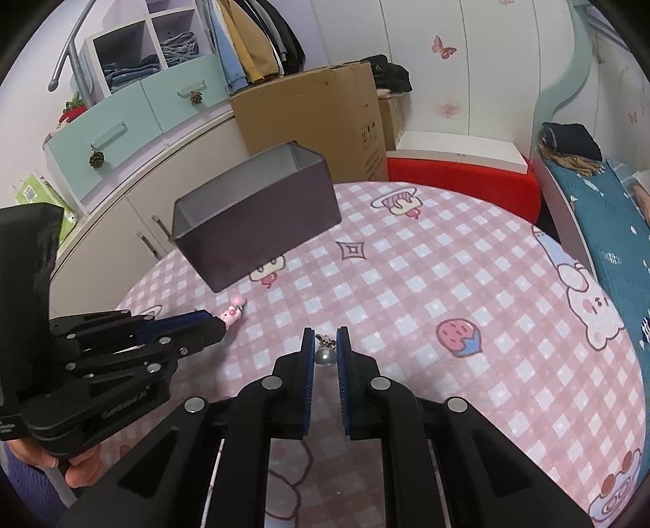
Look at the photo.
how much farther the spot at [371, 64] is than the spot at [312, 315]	23 inches
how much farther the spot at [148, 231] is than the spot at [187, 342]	19 inches
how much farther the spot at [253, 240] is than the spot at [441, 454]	6 inches
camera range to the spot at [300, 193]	8 inches
